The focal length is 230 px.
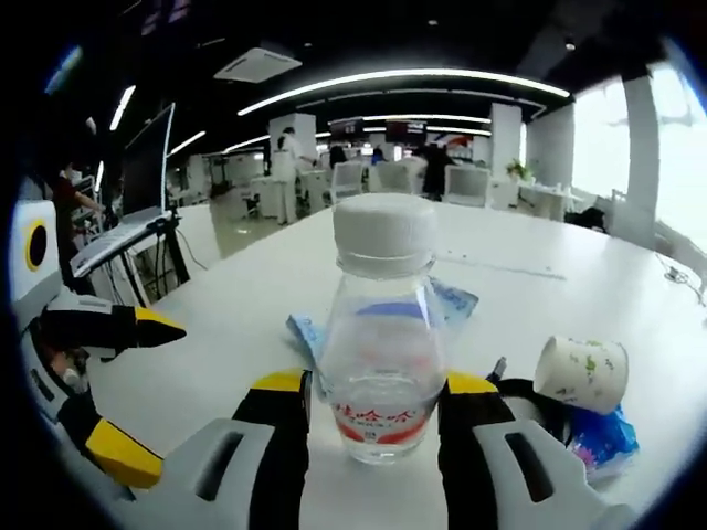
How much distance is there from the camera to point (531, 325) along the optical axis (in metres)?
0.254

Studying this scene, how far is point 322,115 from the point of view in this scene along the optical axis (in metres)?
5.014

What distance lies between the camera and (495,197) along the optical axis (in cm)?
250.7

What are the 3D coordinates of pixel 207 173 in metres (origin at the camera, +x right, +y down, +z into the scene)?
(-3.772, -2.216, 4.163)

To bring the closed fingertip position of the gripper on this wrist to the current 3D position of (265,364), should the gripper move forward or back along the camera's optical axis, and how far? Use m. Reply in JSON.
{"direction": "forward", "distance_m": 0.091}

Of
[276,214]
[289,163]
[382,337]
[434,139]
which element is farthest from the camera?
[434,139]

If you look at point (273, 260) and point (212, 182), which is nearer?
point (273, 260)

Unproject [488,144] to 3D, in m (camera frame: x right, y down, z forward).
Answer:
(3.059, -3.181, 4.775)

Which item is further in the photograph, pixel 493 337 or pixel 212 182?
pixel 212 182

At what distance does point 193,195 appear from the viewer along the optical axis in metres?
4.053

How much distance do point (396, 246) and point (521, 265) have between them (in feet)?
1.527

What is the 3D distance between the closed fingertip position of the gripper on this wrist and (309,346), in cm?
11.2

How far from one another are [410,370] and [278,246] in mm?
523

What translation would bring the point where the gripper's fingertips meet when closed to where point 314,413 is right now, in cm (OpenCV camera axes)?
(-5.9, 7.1, 4.4)

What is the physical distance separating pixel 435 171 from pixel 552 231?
184.6cm

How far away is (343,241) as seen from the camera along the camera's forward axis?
66 millimetres

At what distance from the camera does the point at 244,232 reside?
10.741ft

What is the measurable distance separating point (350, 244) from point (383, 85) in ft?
18.178

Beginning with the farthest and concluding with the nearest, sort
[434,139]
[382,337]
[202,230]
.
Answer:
1. [434,139]
2. [202,230]
3. [382,337]

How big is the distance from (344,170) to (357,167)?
0.700 feet

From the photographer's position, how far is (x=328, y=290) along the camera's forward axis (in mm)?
353

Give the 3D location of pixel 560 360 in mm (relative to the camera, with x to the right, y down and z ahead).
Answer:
(148, 71, 124)

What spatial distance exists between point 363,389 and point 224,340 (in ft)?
0.832

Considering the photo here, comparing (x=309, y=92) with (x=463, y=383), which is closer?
(x=463, y=383)

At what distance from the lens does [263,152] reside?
15.991ft

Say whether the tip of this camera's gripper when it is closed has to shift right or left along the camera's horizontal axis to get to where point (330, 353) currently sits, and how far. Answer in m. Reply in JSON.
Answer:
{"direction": "left", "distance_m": 0.025}

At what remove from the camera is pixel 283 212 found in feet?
11.201
